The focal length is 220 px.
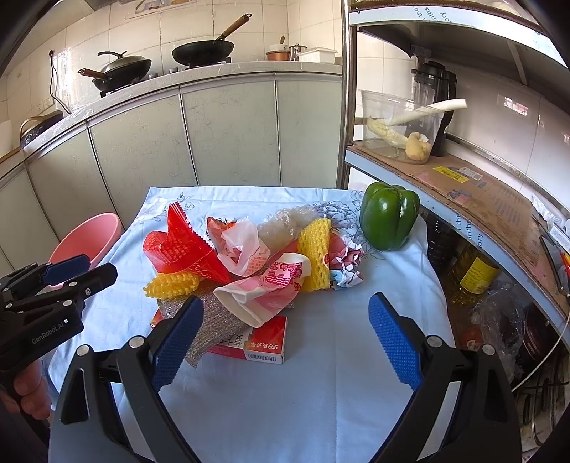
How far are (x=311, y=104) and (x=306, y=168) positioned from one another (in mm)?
338

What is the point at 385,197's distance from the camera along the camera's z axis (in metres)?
0.249

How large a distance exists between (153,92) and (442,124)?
956mm

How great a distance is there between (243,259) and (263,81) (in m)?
0.861

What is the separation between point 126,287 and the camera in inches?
9.51

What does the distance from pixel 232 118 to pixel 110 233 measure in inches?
25.27

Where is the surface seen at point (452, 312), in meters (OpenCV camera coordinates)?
(0.557, 0.262, 0.542)

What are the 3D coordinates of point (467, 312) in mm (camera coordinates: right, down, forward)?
(621, 267, 525)

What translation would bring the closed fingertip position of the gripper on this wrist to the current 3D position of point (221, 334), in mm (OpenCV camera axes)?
(-55, 47, 36)

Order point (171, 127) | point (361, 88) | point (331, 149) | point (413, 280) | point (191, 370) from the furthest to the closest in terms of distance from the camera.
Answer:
point (331, 149) → point (361, 88) → point (171, 127) → point (413, 280) → point (191, 370)

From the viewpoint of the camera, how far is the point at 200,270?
18.7cm

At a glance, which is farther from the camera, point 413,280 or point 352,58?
point 352,58

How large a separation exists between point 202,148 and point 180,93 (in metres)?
0.256

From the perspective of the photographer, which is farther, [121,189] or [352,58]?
[121,189]

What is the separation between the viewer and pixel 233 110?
76.8 cm

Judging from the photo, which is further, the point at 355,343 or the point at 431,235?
the point at 431,235

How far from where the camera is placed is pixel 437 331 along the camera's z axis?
0.582 feet

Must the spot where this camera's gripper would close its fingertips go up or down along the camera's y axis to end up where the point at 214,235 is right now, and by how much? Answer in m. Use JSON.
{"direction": "up", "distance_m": 0.035}

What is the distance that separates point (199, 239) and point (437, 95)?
0.674 metres

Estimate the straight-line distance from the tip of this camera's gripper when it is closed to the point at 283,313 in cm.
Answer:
10.3

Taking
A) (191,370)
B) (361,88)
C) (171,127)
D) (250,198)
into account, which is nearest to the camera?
(191,370)

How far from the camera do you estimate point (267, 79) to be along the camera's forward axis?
744 millimetres

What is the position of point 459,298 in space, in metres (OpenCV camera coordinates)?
(0.580, 0.213, 0.542)

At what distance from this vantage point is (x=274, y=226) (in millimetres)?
257

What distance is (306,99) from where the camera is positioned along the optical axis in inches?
34.53

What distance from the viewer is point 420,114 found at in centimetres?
40.4

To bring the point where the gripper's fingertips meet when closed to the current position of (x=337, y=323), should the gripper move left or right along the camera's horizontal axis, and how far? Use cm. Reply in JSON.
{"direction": "right", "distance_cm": 5.2}
